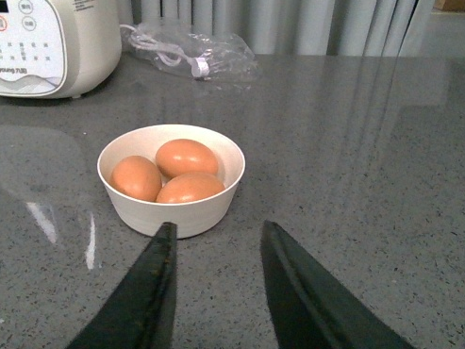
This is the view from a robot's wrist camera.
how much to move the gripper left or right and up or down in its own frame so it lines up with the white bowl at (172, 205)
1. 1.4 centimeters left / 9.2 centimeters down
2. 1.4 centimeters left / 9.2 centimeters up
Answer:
1.
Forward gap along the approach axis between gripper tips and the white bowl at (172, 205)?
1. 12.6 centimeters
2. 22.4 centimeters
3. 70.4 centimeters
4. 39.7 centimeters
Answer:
1.
